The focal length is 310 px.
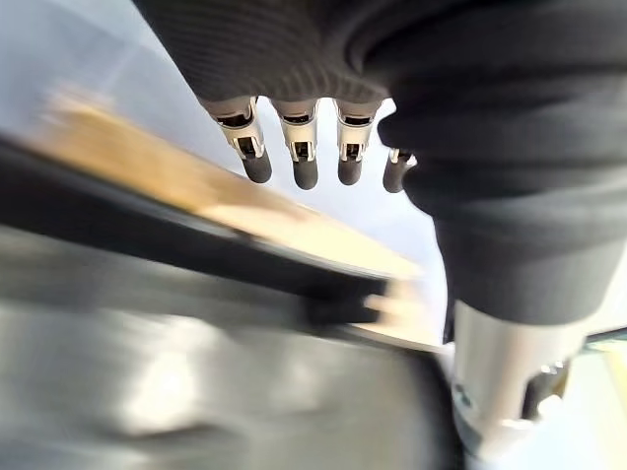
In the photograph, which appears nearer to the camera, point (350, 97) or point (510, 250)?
point (510, 250)

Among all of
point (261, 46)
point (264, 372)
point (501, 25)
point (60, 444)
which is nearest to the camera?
point (501, 25)

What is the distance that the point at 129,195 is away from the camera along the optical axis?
126 mm

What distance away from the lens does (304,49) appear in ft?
0.221

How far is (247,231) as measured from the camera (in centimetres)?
15.1

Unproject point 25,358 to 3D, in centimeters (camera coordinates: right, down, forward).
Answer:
(-10.8, 4.6, 11.5)

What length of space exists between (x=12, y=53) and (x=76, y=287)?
118 millimetres

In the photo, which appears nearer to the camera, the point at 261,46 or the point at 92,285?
the point at 261,46

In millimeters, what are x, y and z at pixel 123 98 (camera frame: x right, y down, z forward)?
(-105, -75, 178)

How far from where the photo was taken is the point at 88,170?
4.75 inches

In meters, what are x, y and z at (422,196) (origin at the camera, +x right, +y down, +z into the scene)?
(0.023, -0.008, 0.066)

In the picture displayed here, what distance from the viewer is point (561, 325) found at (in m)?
0.059

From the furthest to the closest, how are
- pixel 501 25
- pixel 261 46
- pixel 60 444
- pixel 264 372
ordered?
pixel 264 372, pixel 60 444, pixel 261 46, pixel 501 25

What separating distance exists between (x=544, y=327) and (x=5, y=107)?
0.210 meters

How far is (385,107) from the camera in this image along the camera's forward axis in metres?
0.215

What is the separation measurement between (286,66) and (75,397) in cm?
14.0

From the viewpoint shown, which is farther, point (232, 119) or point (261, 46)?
point (232, 119)

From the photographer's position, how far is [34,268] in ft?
0.413

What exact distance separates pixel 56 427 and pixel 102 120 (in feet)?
0.399

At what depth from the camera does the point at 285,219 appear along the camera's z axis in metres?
0.168

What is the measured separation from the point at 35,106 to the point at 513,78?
19.0cm

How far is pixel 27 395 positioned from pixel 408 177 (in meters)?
0.150

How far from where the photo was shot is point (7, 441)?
4.03 inches
